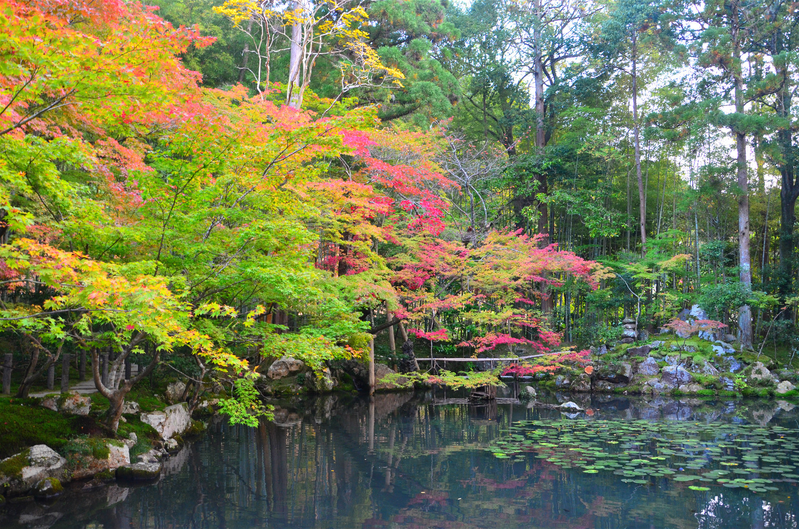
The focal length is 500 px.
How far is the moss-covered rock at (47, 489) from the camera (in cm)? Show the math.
Edge pixels: (32, 490), (62, 490)
Actual span ≈ 31.8 cm
Span in pixels = 62 − 32 = 30 px
Distance from the camera = focal length × actual span / span in pixels = 500 × 31.8 / 30 = 530.0 cm
